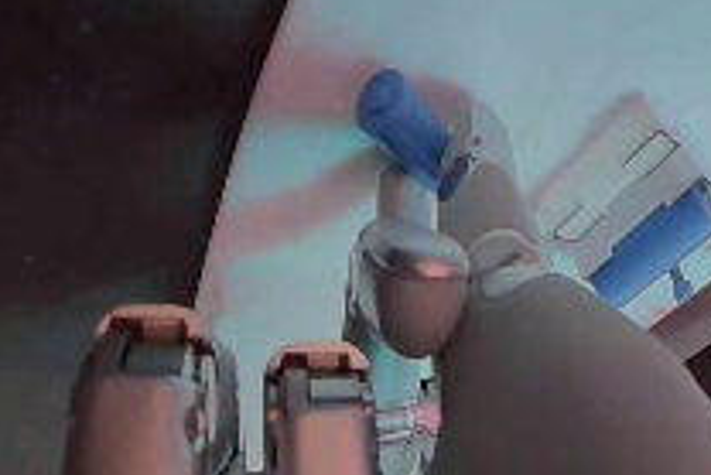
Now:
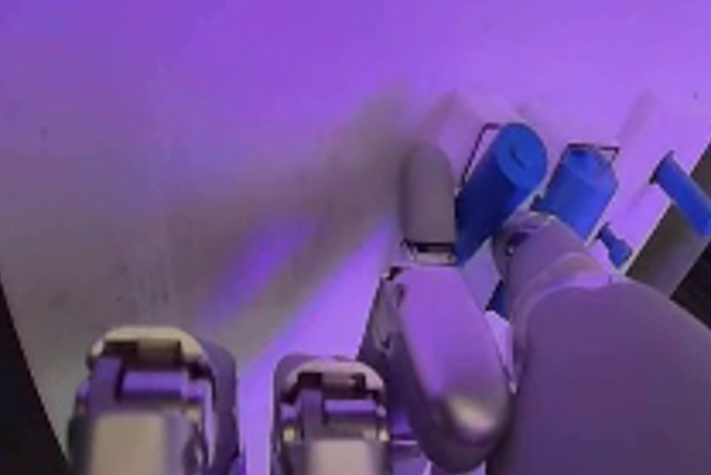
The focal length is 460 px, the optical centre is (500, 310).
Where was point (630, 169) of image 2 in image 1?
out of view
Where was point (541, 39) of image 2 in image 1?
[710, 85]
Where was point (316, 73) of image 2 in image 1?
[583, 21]
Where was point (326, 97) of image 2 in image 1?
[579, 42]
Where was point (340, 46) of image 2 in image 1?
[606, 12]
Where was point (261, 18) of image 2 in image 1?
out of view
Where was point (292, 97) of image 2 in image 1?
[561, 27]
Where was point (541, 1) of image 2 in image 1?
out of view
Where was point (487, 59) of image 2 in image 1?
[675, 80]
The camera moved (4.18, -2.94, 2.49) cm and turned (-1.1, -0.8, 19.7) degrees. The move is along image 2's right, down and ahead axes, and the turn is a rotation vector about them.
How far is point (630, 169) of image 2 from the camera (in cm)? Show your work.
Same point in image 1: out of view, so can't triangulate
Depth ≈ 22.7 cm
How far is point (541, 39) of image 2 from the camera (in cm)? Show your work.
Same point in image 1: (710, 85)
Lens distortion: too large to triangulate
Depth ≈ 13.2 cm
